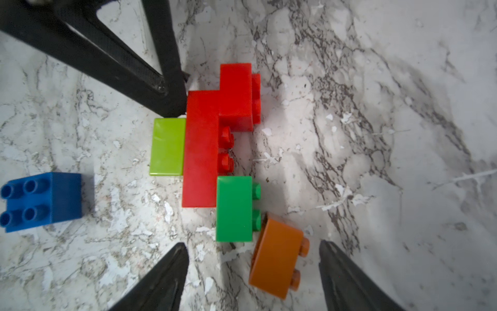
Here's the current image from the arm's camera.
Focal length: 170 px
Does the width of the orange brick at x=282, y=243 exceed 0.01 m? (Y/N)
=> Y.
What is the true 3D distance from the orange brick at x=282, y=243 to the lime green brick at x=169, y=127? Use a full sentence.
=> The actual distance between the orange brick at x=282, y=243 and the lime green brick at x=169, y=127 is close to 0.085 m.
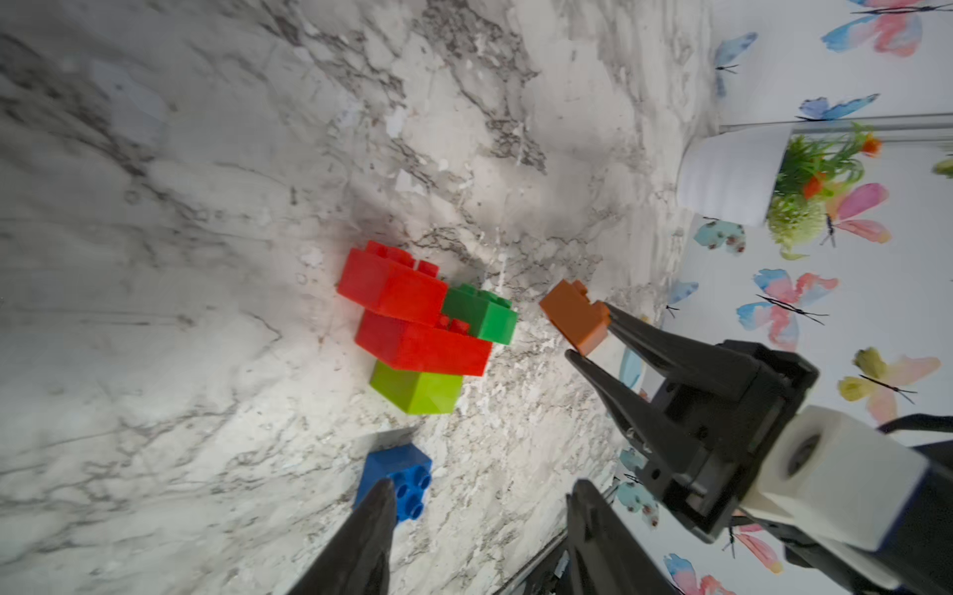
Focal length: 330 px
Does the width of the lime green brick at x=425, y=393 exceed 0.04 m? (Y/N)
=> N.
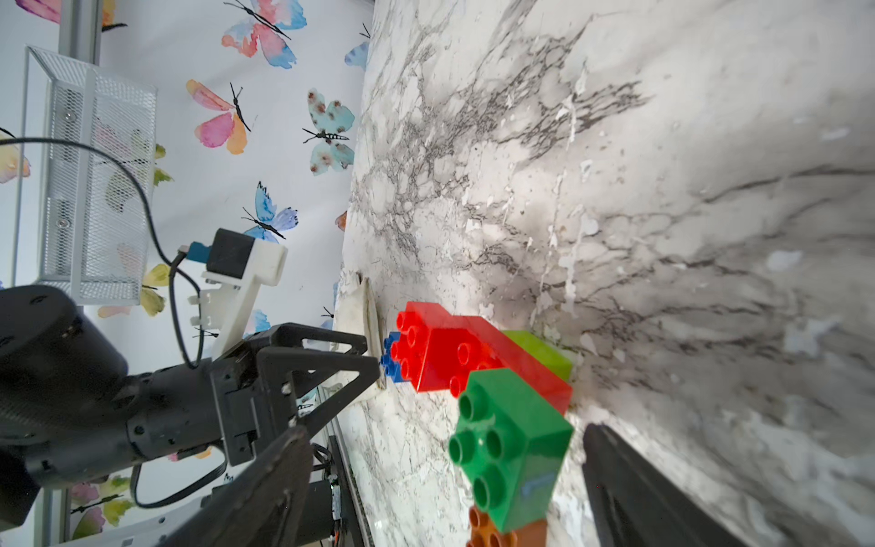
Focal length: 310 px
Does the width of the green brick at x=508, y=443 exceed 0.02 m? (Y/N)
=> Y.
